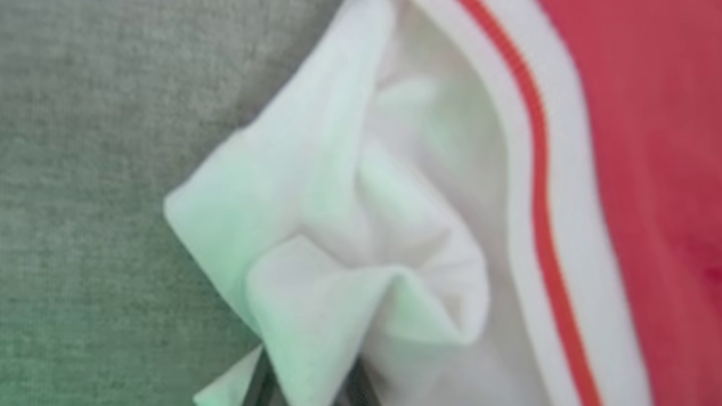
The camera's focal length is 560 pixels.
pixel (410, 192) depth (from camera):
9.4 cm
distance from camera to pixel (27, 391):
8.0 cm
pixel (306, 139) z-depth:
8.9 cm
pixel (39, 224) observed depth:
8.0 cm
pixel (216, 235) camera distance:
8.5 cm
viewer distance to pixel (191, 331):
8.7 cm
